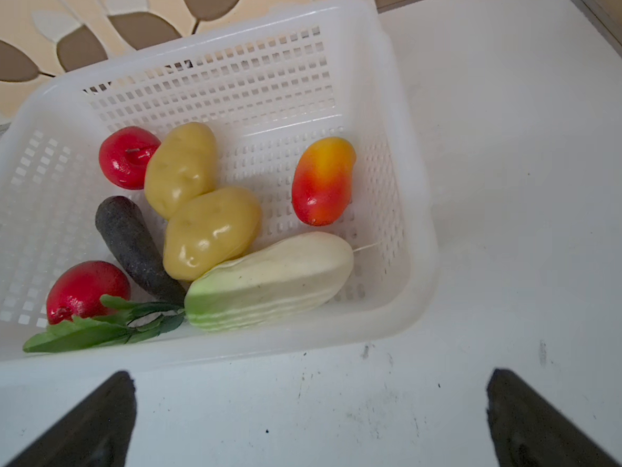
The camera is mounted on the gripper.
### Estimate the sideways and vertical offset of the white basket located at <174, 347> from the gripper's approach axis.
left by 2.8 inches, down by 2.7 inches

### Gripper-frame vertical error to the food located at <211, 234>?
down by 2.6 inches

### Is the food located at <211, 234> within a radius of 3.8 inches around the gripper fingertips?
no

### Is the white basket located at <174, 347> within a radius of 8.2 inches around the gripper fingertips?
yes

